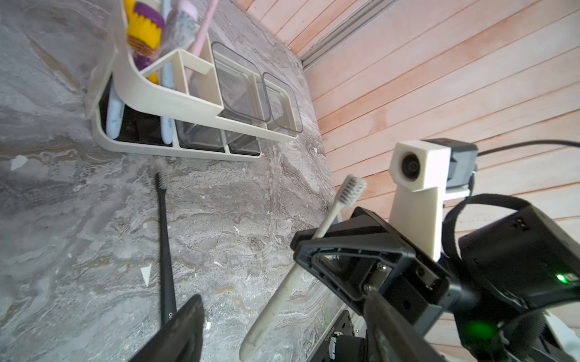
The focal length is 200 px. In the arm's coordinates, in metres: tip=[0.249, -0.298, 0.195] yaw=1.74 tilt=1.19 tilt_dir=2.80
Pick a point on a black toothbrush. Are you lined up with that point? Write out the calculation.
Black toothbrush: at (165, 245)
Going straight down, the gripper lands at: (141, 299)
Offset right in the picture: about 0.007 m
Offset up in the picture: about 0.049 m
Picture right, in the arm's axes = (cos(yaw), sin(yaw)) = (cos(1.74), sin(1.74)) = (-0.168, 0.986)
Picture up, in the arm's axes = (-sin(yaw), cos(yaw)) = (-0.986, -0.168)
Move = offset right * picture right + offset up * picture up = 0.007 * (-0.168, 0.986) + 0.049 * (-0.986, -0.168) = (-0.049, -0.001) m
Target = tip + move = (0.249, -0.298) + (-0.049, -0.001) = (0.200, -0.299) m
Length of the move = sqrt((-0.049)^2 + (-0.001)^2) = 0.049 m
Lined up (within 0.02 m)? 0.049 >= 0.02, so no
